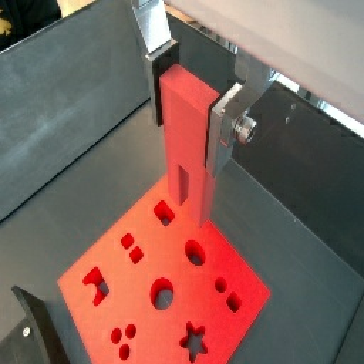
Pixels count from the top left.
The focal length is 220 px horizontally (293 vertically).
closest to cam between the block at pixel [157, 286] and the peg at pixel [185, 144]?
peg
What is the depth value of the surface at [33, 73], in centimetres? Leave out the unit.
46.5
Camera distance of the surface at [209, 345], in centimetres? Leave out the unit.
29.2
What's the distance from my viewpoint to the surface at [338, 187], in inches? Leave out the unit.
13.4
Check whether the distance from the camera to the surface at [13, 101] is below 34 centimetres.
nope
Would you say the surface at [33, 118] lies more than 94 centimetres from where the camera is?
nope
